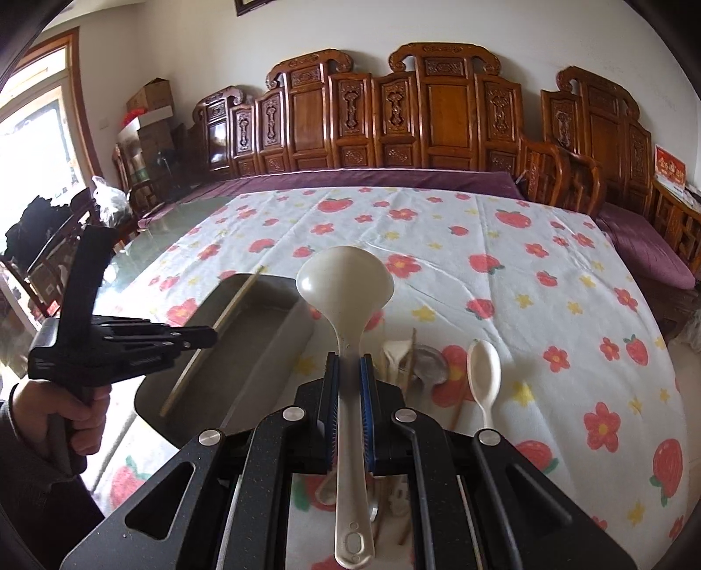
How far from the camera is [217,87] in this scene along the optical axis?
4.035 feet

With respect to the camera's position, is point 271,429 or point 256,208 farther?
point 256,208

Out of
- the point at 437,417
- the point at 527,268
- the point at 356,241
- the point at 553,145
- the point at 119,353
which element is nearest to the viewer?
the point at 119,353

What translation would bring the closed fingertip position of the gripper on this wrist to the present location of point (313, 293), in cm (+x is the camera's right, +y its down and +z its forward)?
(-1.9, -3.7, 0.6)

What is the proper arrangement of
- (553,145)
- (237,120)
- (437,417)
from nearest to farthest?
(437,417) < (553,145) < (237,120)

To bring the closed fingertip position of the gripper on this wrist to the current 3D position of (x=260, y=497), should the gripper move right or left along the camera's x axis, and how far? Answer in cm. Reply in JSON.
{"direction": "left", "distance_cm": 2.1}

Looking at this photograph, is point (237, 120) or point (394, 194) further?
point (237, 120)

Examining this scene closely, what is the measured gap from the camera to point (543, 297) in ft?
0.946

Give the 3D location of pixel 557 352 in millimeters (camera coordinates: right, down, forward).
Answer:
(229, 62, 226)

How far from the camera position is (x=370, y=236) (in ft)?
1.466

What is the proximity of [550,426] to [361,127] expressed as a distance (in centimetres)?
132.8

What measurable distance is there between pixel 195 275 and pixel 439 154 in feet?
3.612

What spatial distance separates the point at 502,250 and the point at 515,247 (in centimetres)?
3.0

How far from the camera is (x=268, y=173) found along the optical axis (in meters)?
1.419

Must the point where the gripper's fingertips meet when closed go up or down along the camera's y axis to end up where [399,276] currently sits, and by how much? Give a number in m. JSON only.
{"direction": "up", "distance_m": 0.063}

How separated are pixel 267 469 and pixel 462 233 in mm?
450

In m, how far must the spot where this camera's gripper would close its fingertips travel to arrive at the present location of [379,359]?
0.139

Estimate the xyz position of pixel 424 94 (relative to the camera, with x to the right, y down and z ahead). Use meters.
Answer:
(0.342, -0.905, 0.934)

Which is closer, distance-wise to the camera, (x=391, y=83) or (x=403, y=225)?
(x=403, y=225)

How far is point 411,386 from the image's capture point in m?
0.235

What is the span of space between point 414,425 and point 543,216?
0.592m

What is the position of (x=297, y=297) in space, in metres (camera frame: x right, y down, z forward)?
(-0.058, 0.002, 0.303)

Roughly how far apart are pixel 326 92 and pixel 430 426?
1.466 m

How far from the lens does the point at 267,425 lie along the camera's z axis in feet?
0.235

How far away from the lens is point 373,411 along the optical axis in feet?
0.269

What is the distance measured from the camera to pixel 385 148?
1.134 meters

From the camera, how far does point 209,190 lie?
1392 millimetres
